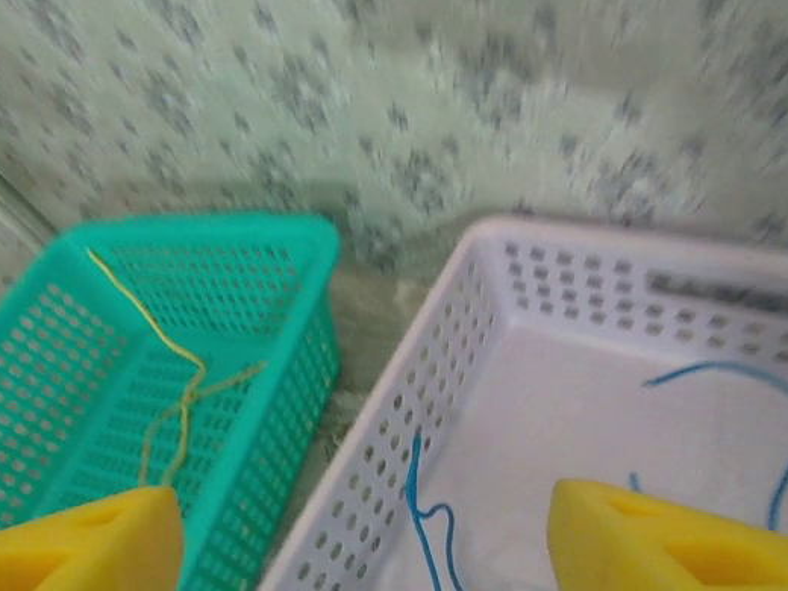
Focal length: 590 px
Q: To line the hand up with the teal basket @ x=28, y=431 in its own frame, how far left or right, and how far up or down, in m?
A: Shift 0.237m left and 0.200m down.
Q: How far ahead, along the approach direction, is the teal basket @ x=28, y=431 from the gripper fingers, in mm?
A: Roughly 269mm ahead of the tips.
